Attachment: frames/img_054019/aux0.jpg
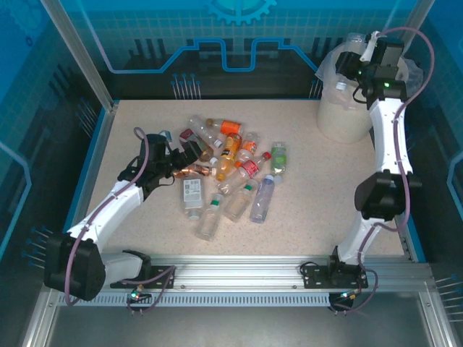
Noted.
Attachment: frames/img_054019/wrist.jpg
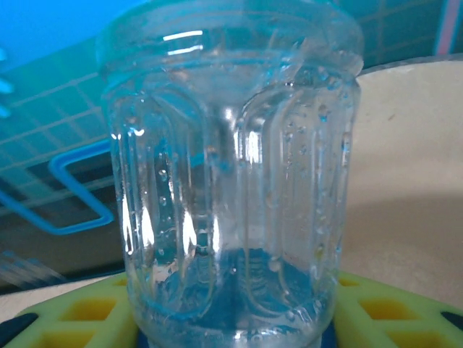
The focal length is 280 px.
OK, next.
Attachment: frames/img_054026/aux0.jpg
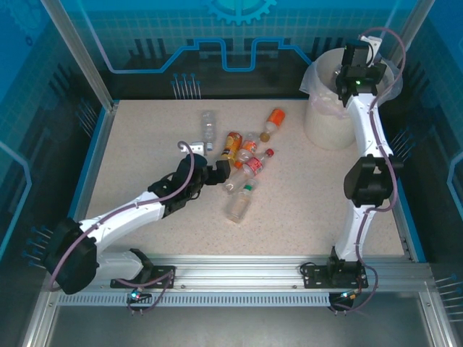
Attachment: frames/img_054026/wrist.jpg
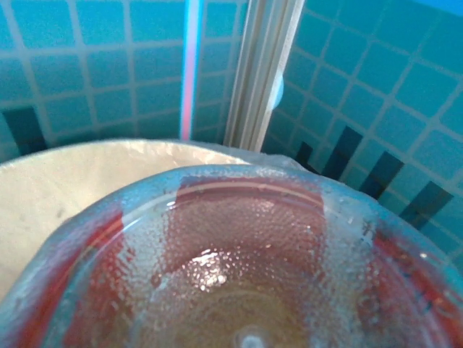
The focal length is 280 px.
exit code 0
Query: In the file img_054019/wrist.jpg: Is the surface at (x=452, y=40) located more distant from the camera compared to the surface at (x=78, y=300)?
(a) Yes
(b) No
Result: a
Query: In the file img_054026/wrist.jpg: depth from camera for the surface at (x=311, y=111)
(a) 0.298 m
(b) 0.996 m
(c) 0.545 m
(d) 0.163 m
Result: a
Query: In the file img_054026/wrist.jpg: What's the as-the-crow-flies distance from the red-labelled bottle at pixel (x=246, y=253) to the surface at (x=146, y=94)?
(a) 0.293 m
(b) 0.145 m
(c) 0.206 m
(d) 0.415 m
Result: c
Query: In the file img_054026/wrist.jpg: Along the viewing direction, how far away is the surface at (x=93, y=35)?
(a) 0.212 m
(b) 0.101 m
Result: a
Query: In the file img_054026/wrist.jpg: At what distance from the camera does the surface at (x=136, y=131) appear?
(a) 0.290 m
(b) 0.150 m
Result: a
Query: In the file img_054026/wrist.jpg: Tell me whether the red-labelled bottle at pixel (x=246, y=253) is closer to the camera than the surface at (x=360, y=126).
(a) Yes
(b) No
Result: a
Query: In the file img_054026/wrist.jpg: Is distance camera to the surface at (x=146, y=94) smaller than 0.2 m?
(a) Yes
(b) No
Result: b
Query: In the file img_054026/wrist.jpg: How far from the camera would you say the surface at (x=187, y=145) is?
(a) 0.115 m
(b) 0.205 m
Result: b
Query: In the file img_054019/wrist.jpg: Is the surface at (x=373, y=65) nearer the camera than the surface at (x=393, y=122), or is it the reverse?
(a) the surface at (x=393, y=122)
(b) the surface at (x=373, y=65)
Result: a
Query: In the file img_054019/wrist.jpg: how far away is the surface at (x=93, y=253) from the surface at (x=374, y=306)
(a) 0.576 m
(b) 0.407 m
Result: a
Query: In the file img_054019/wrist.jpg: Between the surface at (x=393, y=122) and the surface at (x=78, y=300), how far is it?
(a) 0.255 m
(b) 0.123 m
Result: a
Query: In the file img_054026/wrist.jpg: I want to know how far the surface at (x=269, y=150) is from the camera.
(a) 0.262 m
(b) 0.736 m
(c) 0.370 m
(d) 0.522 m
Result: c
